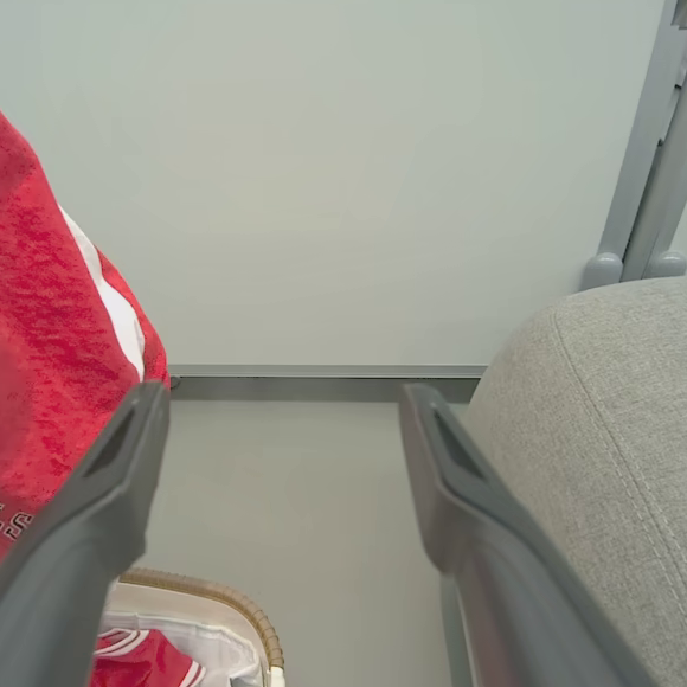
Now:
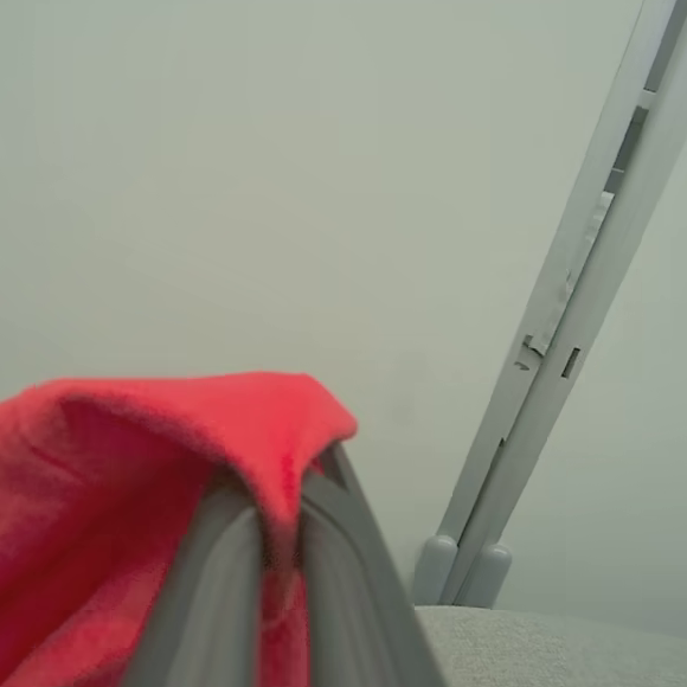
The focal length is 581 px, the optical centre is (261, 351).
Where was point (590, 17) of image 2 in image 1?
out of view
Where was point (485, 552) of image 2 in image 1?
[654, 262]
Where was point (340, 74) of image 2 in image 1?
out of view
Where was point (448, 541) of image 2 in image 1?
[610, 258]
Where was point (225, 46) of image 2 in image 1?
out of view
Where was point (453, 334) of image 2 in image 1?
[591, 8]
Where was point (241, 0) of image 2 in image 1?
out of view
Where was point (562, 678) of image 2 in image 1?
out of view
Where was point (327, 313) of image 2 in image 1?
[439, 22]
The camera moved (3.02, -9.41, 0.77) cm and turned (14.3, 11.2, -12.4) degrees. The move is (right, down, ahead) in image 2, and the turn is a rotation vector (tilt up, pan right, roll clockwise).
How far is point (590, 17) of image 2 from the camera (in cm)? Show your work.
Match in image 1: out of view, so can't triangulate
Estimated depth ≈ 51.7 cm
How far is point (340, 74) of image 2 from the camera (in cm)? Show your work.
Match in image 1: out of view, so can't triangulate
Estimated depth ≈ 53.6 cm
